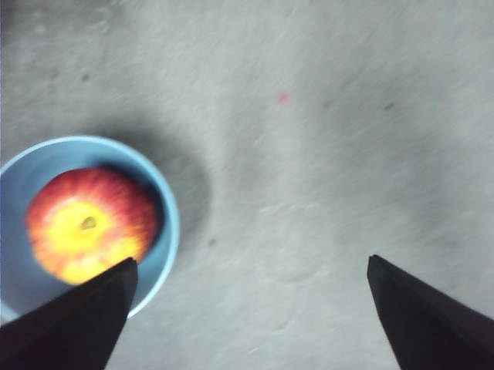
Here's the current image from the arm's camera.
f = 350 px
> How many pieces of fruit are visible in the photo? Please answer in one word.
One
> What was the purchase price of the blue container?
The photo cannot show that.
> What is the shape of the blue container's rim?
The rim of the blue container is round.
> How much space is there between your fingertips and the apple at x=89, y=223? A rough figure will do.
about 12 centimeters
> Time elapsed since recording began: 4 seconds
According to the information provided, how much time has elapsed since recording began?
4 seconds
